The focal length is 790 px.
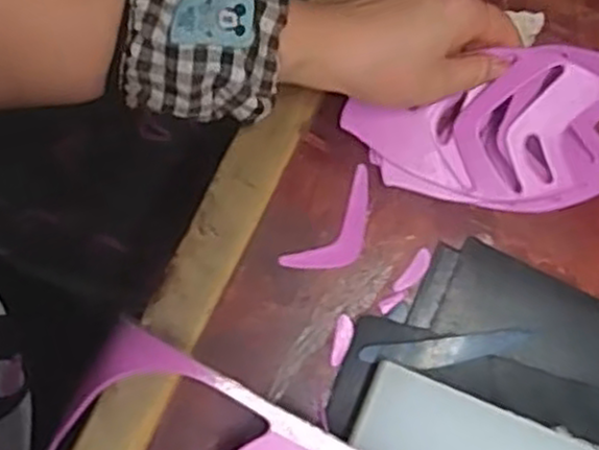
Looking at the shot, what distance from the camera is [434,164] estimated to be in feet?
1.452

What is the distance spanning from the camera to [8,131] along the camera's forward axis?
136.0cm

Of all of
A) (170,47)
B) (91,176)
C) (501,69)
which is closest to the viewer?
(170,47)

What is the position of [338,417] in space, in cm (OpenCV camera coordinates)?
(2.2, 10.4, 42.9)

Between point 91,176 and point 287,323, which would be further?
point 91,176

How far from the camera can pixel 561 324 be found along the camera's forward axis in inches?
17.34

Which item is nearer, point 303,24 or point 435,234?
point 303,24

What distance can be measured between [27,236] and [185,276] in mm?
953

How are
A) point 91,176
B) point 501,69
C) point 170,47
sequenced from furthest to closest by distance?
point 91,176 > point 501,69 > point 170,47

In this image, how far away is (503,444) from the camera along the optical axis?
40.0 cm

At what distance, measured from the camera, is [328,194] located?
452 millimetres

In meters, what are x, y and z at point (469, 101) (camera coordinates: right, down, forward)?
(0.097, -0.070, 0.441)

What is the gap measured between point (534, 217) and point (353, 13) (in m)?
0.160

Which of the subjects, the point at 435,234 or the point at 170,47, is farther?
the point at 435,234

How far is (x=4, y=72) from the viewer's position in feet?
1.200

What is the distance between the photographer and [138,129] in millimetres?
1387

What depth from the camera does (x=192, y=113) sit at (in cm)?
38.4

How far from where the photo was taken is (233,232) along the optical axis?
431 millimetres

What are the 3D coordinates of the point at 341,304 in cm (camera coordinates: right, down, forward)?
(2.4, 4.5, 44.5)

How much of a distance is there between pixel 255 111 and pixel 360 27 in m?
0.068

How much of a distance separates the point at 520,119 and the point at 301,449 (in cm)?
21.2

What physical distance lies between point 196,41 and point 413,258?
176 mm
